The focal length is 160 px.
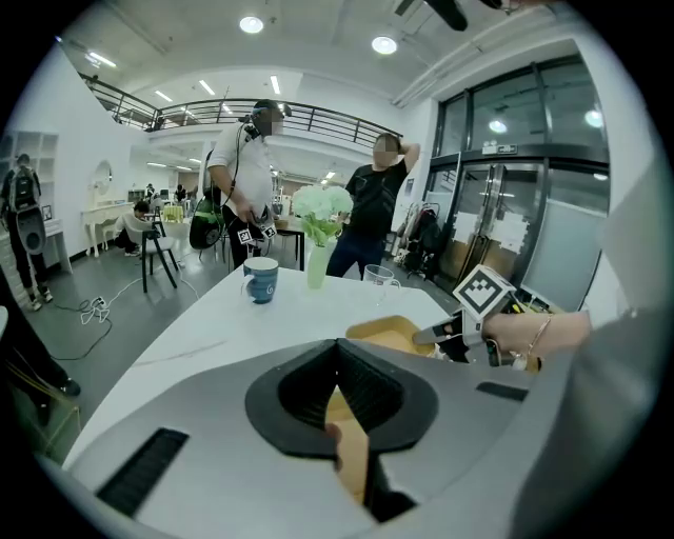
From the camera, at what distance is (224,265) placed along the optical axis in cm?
201.9

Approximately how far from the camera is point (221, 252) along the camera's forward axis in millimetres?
2341

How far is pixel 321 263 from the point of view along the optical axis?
0.443 metres

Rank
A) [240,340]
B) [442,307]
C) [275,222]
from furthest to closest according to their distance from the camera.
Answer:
[442,307], [275,222], [240,340]

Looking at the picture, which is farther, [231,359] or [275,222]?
[275,222]

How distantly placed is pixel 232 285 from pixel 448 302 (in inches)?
114.77

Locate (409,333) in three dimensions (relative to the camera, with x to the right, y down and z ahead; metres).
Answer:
(0.164, 0.151, 0.312)

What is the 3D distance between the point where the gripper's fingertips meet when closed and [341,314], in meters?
0.271

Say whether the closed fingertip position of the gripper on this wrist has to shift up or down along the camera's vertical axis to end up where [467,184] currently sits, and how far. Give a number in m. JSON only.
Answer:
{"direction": "up", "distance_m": 1.525}

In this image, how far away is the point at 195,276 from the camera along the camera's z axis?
1611 mm

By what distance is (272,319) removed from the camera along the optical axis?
0.308 metres

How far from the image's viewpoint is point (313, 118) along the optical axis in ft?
10.272

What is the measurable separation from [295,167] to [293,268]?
3363mm

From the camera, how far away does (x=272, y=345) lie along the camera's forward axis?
0.810 feet

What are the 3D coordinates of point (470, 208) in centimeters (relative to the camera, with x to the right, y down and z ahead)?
(240.6, -98.1, 221.8)

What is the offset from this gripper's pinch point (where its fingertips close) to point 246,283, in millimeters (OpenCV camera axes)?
(-178, -15, 177)

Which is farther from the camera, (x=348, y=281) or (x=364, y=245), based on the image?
(x=364, y=245)

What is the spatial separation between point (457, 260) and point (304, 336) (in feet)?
10.377

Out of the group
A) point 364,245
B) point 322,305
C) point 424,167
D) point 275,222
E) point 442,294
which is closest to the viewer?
point 322,305

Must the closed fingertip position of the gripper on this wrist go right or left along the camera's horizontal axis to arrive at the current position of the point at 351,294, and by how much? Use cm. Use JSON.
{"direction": "right", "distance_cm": 4.4}

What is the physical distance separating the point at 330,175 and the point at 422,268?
3.543 metres

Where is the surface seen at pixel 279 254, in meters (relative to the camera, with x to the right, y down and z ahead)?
(-0.978, -0.183, 2.770)

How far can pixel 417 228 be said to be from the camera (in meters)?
2.883

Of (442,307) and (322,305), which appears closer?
(322,305)

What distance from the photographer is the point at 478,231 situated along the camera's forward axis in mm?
2061

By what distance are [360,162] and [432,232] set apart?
2.601 meters

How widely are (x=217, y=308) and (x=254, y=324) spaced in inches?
3.81
